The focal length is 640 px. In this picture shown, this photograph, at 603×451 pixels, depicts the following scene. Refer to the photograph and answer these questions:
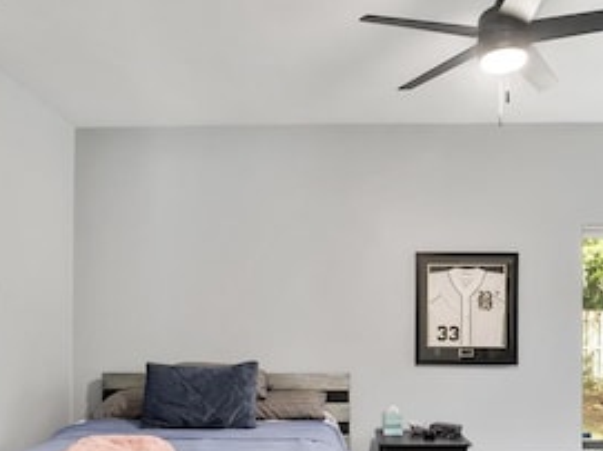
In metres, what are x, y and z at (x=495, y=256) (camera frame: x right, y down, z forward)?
(1.29, 0.22, 4.24)

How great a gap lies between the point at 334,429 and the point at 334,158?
1.78 m

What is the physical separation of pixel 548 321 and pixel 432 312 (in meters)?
0.78

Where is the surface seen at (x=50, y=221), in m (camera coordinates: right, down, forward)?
(-1.53, -0.01, 3.96)

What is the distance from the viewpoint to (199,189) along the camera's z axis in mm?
4348

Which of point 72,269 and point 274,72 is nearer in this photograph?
point 274,72

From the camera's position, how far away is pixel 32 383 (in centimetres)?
360

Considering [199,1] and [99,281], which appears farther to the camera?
[99,281]

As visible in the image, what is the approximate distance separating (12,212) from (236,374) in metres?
1.51

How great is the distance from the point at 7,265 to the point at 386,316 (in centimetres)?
229

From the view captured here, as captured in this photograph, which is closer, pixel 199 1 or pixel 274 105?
pixel 199 1

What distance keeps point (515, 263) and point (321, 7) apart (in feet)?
7.58

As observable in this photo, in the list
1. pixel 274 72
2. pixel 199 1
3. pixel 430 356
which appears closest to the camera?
pixel 199 1

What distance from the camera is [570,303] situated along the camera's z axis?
4221mm

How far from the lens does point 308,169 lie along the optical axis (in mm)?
4348

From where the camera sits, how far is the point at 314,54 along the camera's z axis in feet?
10.5

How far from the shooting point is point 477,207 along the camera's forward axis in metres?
4.30

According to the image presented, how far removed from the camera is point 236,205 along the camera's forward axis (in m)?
4.32

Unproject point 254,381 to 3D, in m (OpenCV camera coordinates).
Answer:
(-0.28, 0.93, 3.71)

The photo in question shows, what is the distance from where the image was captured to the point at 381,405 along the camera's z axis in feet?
13.5

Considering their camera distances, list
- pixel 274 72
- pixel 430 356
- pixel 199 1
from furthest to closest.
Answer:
pixel 430 356
pixel 274 72
pixel 199 1

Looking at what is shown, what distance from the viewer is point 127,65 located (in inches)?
133

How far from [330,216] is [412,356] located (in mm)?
1080
